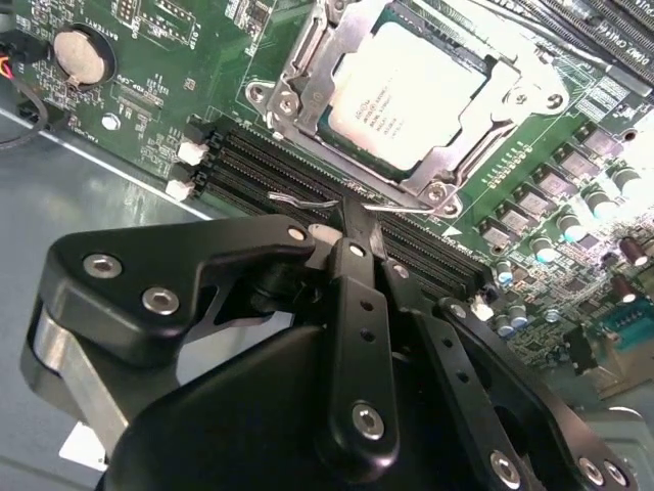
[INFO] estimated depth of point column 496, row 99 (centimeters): 14
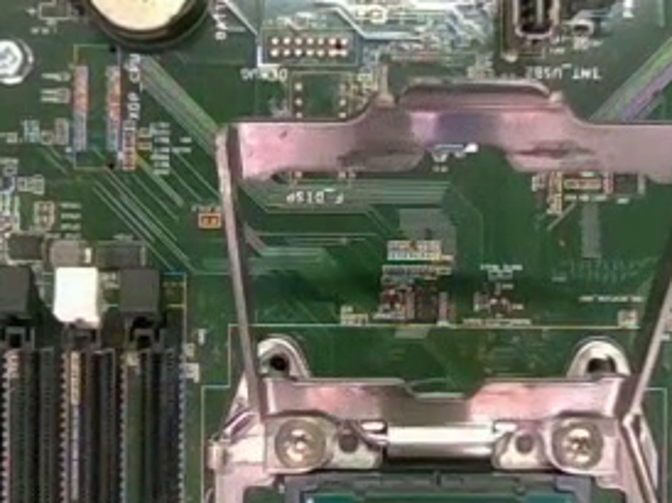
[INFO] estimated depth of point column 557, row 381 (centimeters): 17
